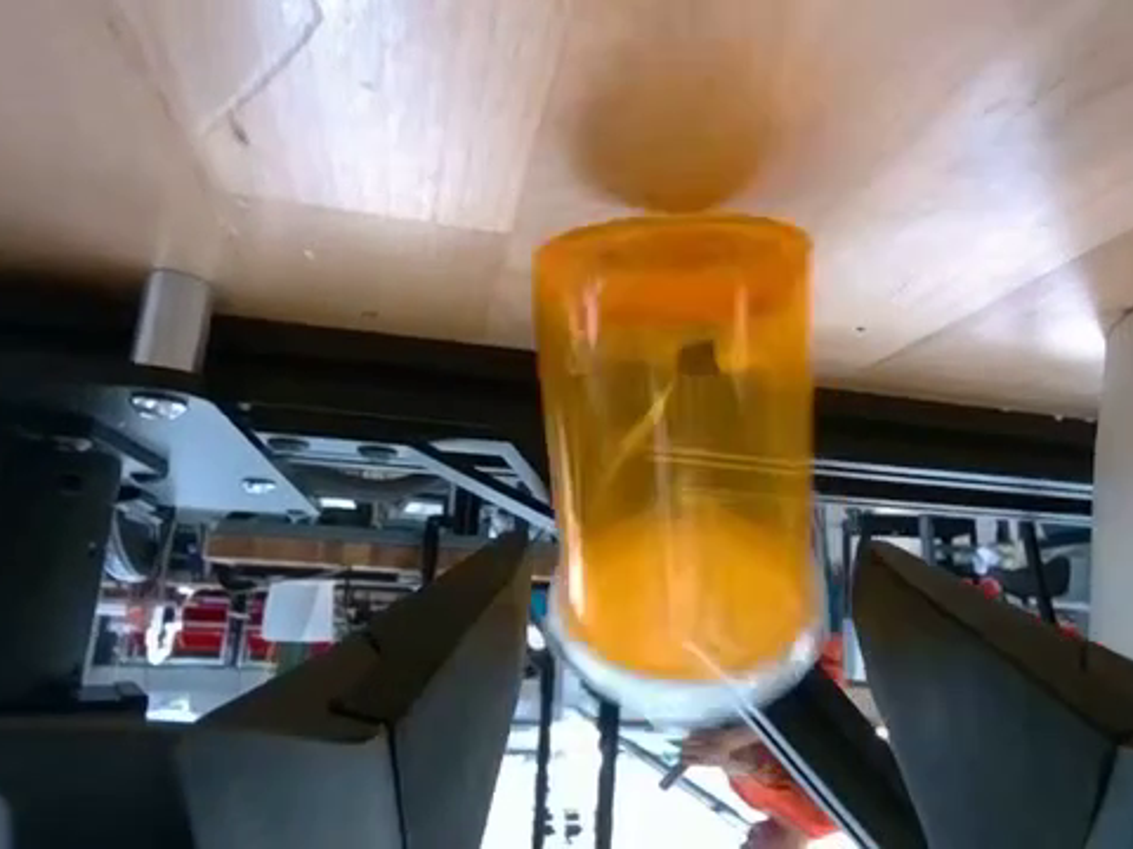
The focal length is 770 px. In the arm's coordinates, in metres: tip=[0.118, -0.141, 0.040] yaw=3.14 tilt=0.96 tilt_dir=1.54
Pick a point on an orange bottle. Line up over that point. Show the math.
Orange bottle: pixel (673, 449)
Where the gripper would land: (684, 536)
Error right in the picture ≈ -0.002 m
Error up in the picture ≈ 0.002 m
Picture right, in the arm's axes = (cos(yaw), sin(yaw)) = (cos(3.14), sin(3.14)) = (-1.000, 0.002)
Picture up, in the arm's axes = (-sin(yaw), cos(yaw)) = (-0.002, -1.000)
Move = error right * picture right + error up * picture up = -0.002 * (-1.000, 0.002) + 0.002 * (-0.002, -1.000) = (0.002, -0.002) m
Target = tip + move = (0.118, -0.141) + (0.002, -0.002) = (0.120, -0.143) m
Length of the move = sqrt(0.002^2 + (-0.002)^2) = 0.003 m
Already lined up (within 0.02 m)? 0.003 < 0.02, so yes
